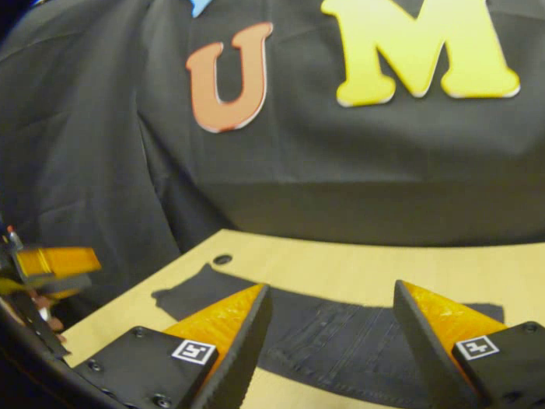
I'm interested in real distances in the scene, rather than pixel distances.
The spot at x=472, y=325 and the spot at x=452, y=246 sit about 20.9in from each other.
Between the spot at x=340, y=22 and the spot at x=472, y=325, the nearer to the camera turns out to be the spot at x=472, y=325.
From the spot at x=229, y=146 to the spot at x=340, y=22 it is 20.1in.
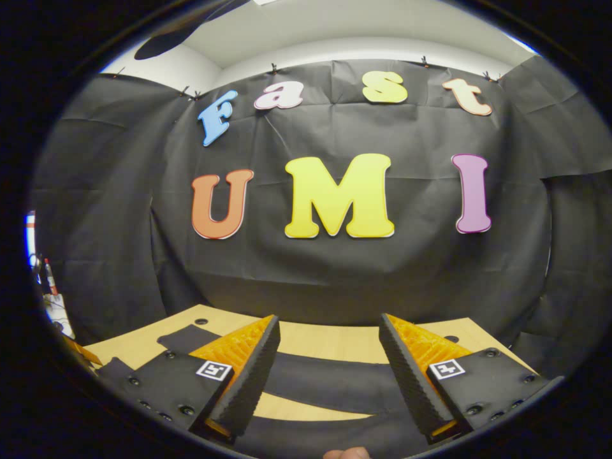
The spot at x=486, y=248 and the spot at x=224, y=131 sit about 49.8in from each other.
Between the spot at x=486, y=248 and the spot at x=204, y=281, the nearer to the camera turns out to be the spot at x=486, y=248.
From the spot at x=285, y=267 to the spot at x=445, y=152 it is 31.2in.
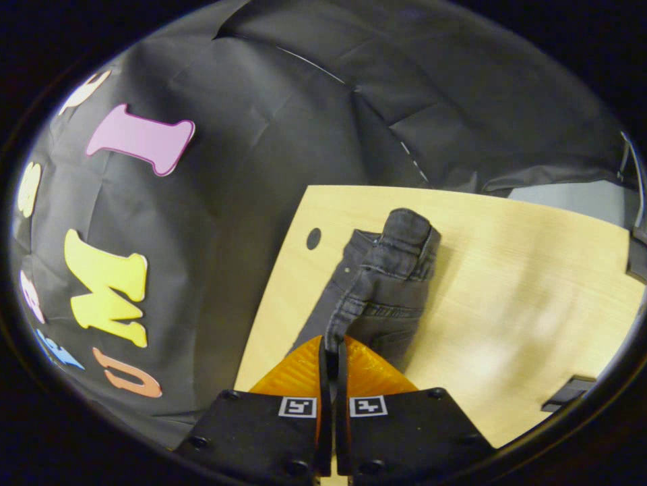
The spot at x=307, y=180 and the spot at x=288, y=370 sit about 24.5in from each other.
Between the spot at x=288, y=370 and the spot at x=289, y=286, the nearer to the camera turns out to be the spot at x=288, y=370.
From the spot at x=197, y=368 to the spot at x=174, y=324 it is 9.3in.
